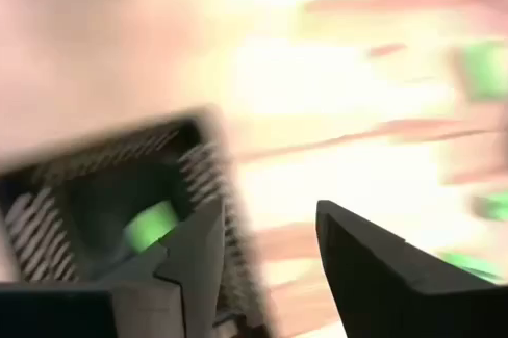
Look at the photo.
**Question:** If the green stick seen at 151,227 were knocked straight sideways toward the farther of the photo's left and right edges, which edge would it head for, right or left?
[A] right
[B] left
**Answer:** A

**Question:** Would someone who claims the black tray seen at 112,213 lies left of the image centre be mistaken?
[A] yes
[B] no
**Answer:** B

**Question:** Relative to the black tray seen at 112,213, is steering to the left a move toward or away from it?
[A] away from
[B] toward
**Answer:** B

